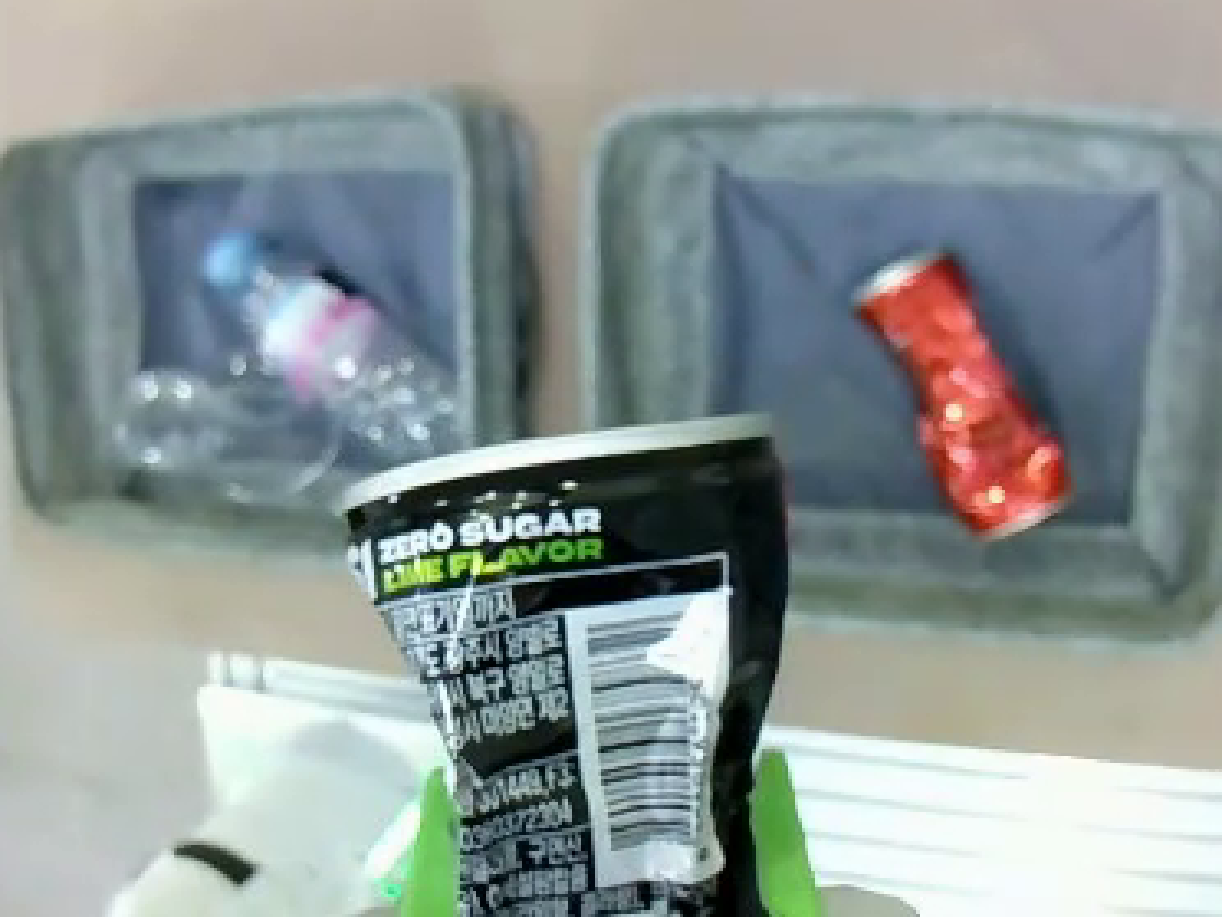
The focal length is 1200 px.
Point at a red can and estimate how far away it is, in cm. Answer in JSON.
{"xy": [996, 461], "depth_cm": 49.9}
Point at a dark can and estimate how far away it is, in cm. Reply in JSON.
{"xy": [579, 593], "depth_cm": 11.0}
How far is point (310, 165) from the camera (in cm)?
60.8
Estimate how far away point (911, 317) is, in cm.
49.1
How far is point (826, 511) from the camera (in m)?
0.572
